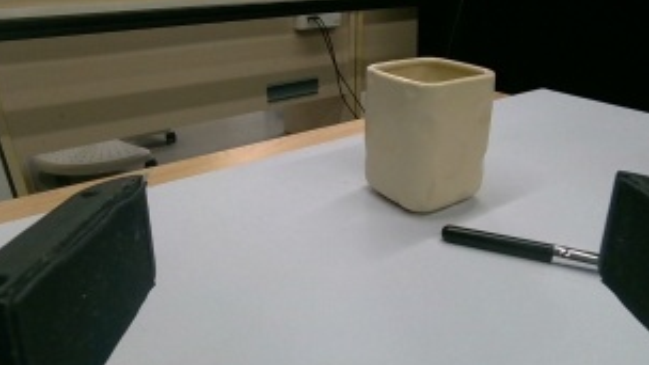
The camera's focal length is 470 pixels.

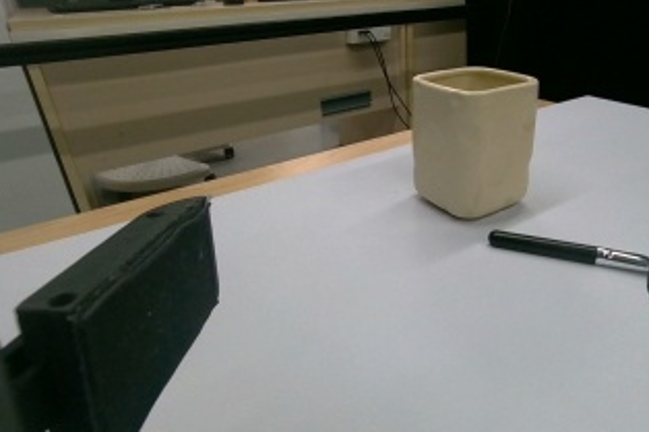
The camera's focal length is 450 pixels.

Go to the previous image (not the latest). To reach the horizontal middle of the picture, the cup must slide left.
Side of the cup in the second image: right.
